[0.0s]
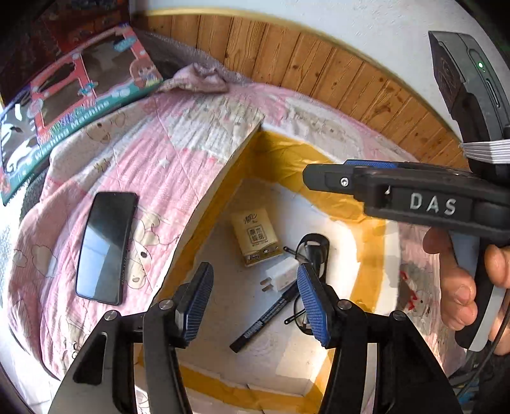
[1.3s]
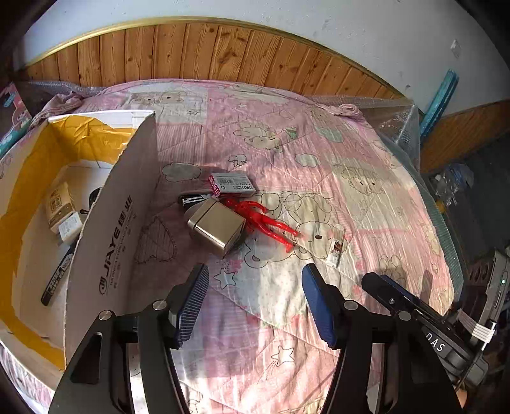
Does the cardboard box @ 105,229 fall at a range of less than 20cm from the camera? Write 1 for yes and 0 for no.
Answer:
1
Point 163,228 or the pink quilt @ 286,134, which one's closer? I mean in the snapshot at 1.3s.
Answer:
point 163,228
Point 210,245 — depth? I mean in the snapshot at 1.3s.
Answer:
21.8cm
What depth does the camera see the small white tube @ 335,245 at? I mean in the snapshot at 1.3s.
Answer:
30.8cm
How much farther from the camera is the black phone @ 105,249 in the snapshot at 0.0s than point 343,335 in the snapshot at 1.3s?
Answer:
16.1cm
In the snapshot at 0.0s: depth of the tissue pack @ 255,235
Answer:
26.1cm
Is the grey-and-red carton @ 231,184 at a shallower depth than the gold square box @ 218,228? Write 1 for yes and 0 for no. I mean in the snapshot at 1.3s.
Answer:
0
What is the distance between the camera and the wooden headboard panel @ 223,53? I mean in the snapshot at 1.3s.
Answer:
42.5cm
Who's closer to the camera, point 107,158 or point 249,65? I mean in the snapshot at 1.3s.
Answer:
point 107,158
